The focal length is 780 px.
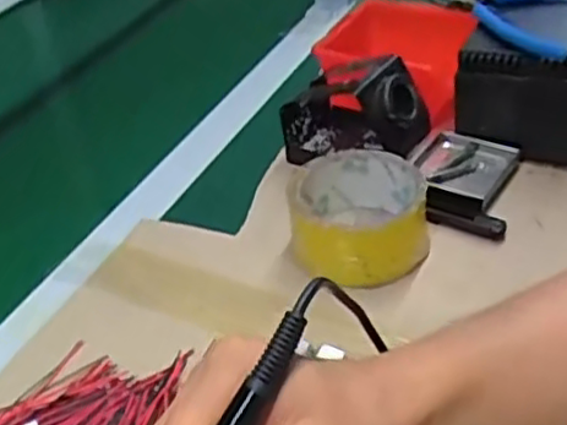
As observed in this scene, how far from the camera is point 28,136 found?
1.118 m

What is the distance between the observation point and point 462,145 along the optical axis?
0.591 metres

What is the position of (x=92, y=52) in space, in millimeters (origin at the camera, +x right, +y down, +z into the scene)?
(-267, -224, 1085)

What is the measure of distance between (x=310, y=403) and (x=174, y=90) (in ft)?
3.222

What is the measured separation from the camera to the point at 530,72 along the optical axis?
21.77 inches

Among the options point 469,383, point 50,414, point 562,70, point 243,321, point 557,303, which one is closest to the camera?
point 469,383

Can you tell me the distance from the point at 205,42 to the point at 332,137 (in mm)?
643

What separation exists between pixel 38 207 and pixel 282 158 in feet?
2.240

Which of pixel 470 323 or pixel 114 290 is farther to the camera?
pixel 114 290

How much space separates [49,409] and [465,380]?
22.2 cm

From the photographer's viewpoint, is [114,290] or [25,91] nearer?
[114,290]

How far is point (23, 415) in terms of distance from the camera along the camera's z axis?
0.416 m

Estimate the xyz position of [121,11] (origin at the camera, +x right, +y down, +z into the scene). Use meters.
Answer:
(-0.219, -0.272, 1.051)

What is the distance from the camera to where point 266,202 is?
0.565 metres

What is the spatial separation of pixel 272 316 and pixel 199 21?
2.547ft

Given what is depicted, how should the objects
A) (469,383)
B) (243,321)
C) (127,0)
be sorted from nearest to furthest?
(469,383)
(243,321)
(127,0)

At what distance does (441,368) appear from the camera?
0.331m

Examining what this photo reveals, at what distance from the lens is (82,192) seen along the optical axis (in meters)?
1.228

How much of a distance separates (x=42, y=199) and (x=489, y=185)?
31.96 inches

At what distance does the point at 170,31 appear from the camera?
113.9 centimetres

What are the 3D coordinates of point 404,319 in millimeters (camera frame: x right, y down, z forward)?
(72, 63, 467)

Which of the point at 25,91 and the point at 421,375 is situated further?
the point at 25,91

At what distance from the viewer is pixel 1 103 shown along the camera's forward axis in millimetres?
1063
